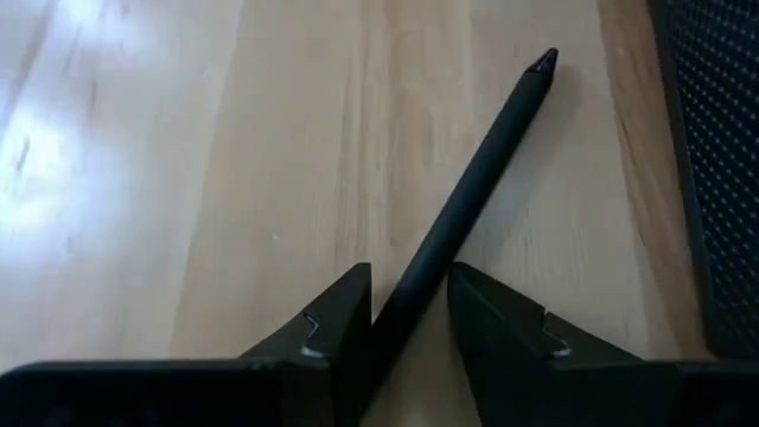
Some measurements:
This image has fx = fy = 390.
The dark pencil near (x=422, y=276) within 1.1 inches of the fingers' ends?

Yep.

